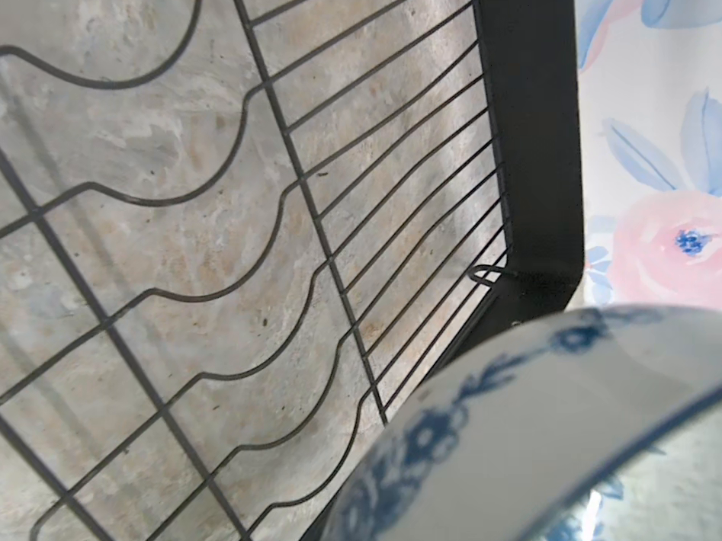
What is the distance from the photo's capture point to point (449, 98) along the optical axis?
0.955 ft

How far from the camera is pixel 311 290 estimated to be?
0.786 feet

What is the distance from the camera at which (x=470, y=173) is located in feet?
1.053

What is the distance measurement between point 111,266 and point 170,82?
6.2cm

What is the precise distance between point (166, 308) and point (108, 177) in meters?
0.048

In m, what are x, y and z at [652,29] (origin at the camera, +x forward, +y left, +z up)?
(0.426, -0.223, 0.173)

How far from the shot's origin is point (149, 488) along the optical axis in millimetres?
190

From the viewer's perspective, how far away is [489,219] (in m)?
0.359

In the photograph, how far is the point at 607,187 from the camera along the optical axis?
20.32 inches

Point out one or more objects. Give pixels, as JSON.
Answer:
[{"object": "blue-patterned white bowl", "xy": [619, 539]}]

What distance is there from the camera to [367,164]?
0.258 m

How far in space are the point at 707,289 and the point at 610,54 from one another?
0.775 ft

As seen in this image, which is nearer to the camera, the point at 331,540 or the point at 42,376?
the point at 331,540

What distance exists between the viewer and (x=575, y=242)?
31.7 centimetres

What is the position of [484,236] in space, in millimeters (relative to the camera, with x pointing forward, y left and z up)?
(367, -84, 21)

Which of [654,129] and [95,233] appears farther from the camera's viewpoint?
[654,129]

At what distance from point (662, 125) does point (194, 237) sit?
0.428 metres

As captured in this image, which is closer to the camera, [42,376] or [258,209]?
[42,376]
